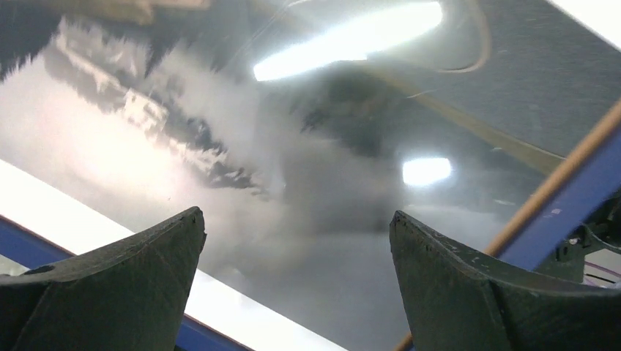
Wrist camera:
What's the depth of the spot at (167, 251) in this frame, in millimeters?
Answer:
109mm from the camera.
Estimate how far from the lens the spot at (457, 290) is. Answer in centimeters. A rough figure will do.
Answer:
Estimated at 8cm.
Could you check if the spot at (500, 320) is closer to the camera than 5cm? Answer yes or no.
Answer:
No.
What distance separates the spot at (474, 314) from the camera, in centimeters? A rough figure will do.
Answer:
Around 7cm.
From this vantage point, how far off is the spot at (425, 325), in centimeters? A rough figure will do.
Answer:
The camera is 10cm from the spot at (425, 325).
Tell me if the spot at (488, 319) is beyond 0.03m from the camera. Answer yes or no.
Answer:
Yes.
